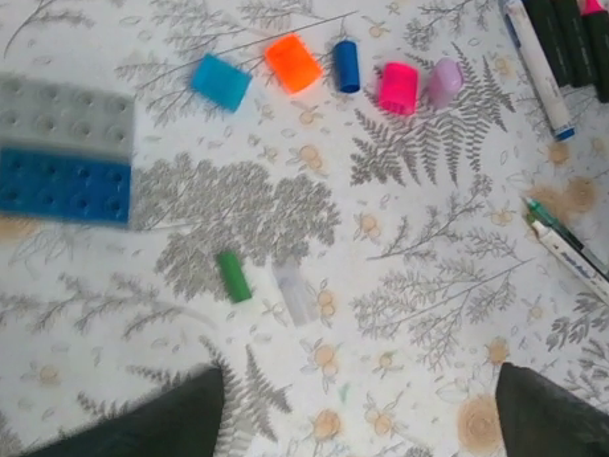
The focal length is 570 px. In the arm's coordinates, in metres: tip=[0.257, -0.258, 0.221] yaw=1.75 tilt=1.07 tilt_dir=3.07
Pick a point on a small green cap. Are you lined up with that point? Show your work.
Small green cap: at (232, 277)
Where the gripper would land, going straight down: (226, 384)
Gap right in the image ≈ 0.000 m
Gap up in the image ≈ 0.063 m
Image right, in the arm's axes = (cos(yaw), sin(yaw)) = (cos(1.75), sin(1.75)) = (-0.178, 0.984)
Image up, in the arm's axes = (-sin(yaw), cos(yaw)) = (-0.984, -0.178)
Move = gap right × image right + gap up × image up = 0.000 × (-0.178, 0.984) + 0.063 × (-0.984, -0.178) = (-0.062, -0.011) m
Goal = tip + move = (0.257, -0.258) + (-0.062, -0.011) = (0.195, -0.269) m
Distance to move = √((-0.062)² + (-0.011)²) = 0.063 m
Lined up (within 0.02 m)? 0.063 ≥ 0.02, so no
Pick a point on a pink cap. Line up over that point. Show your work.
Pink cap: at (396, 86)
Where the gripper would land, going straight down: (226, 384)
Gap right in the image ≈ 0.105 m
Gap up in the image ≈ 0.203 m
Image right, in the arm's axes = (cos(yaw), sin(yaw)) = (cos(1.75), sin(1.75)) = (-0.178, 0.984)
Image up, in the arm's axes = (-sin(yaw), cos(yaw)) = (-0.984, -0.178)
Move = gap right × image right + gap up × image up = 0.105 × (-0.178, 0.984) + 0.203 × (-0.984, -0.178) = (-0.218, 0.067) m
Goal = tip + move = (0.257, -0.258) + (-0.218, 0.067) = (0.039, -0.191) m
Distance to move = √((-0.218)² + 0.067²) = 0.228 m
Lined up before the move (within 0.02 m)? 0.228 ≥ 0.02, so no
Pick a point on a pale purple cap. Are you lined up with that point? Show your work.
Pale purple cap: at (446, 78)
Where the gripper would land, going straight down: (226, 384)
Gap right in the image ≈ 0.129 m
Gap up in the image ≈ 0.201 m
Image right, in the arm's axes = (cos(yaw), sin(yaw)) = (cos(1.75), sin(1.75)) = (-0.178, 0.984)
Image up, in the arm's axes = (-sin(yaw), cos(yaw)) = (-0.984, -0.178)
Move = gap right × image right + gap up × image up = 0.129 × (-0.178, 0.984) + 0.201 × (-0.984, -0.178) = (-0.221, 0.091) m
Goal = tip + move = (0.257, -0.258) + (-0.221, 0.091) = (0.036, -0.167) m
Distance to move = √((-0.221)² + 0.091²) = 0.239 m
Lined up (within 0.02 m)? 0.239 ≥ 0.02, so no
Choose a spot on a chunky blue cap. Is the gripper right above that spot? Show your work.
Chunky blue cap: at (221, 81)
Where the gripper would land, going straight down: (226, 384)
Gap right in the image ≈ -0.013 m
Gap up in the image ≈ 0.182 m
Image right, in the arm's axes = (cos(yaw), sin(yaw)) = (cos(1.75), sin(1.75)) = (-0.178, 0.984)
Image up, in the arm's axes = (-sin(yaw), cos(yaw)) = (-0.984, -0.178)
Move = gap right × image right + gap up × image up = -0.013 × (-0.178, 0.984) + 0.182 × (-0.984, -0.178) = (-0.177, -0.045) m
Goal = tip + move = (0.257, -0.258) + (-0.177, -0.045) = (0.080, -0.303) m
Distance to move = √((-0.177)² + (-0.045)²) = 0.183 m
Lined up (within 0.02 m)? 0.183 ≥ 0.02, so no
